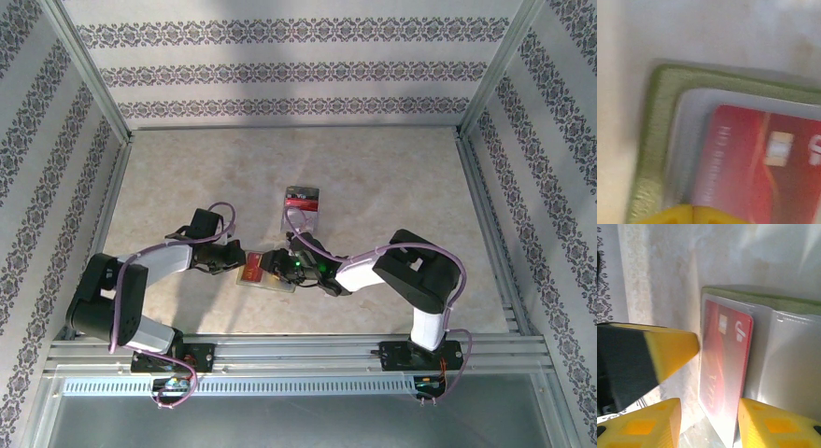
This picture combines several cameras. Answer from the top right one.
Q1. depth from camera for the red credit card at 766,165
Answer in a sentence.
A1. The red credit card at 766,165 appears at a camera distance of 11 cm.

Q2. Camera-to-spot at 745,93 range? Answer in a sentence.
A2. The spot at 745,93 sits 10 cm from the camera.

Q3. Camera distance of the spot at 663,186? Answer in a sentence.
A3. In camera coordinates, the spot at 663,186 has a depth of 10 cm.

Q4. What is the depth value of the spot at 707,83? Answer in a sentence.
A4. The distance between the camera and the spot at 707,83 comes out to 10 cm.

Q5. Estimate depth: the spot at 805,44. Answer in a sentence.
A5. The spot at 805,44 is at a depth of 12 cm.

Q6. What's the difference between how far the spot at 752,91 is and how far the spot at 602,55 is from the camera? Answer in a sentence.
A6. The depth of the spot at 752,91 exceeds that of the spot at 602,55 by 3 cm.

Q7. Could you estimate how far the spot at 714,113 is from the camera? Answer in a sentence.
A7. From the viewpoint of this photo, the spot at 714,113 is 10 cm away.

